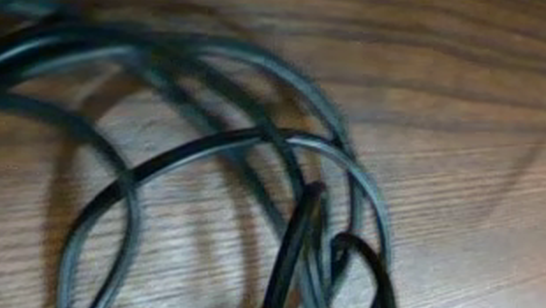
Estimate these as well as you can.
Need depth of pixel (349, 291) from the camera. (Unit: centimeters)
17.4 cm

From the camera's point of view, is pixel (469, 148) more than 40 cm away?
no

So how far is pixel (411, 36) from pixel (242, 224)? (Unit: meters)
0.066 m

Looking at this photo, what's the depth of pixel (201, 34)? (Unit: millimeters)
114 mm

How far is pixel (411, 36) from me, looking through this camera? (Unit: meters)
0.151 m

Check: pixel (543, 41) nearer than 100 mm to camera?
no

